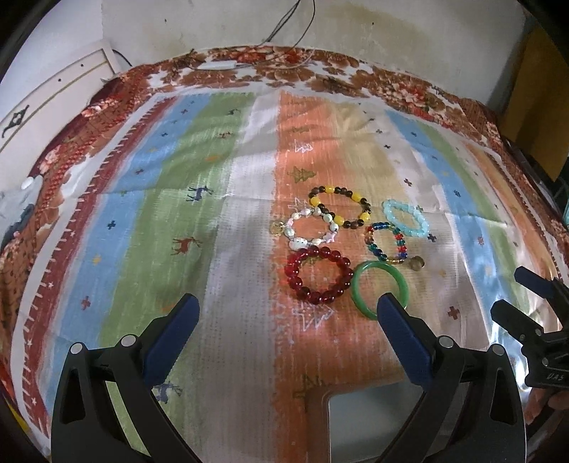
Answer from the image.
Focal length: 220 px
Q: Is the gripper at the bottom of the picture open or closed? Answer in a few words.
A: It is open.
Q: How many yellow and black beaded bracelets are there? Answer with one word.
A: One
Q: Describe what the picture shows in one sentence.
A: Several colorful bracelets lie on a striped, patterned bed cover, with black gripper fingers and a white container at the bottom of the view.
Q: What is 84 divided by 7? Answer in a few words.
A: It is 12.
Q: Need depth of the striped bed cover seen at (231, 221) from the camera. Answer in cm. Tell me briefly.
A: Looks like 25.9 centimeters.
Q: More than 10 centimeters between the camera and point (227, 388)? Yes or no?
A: Yes.
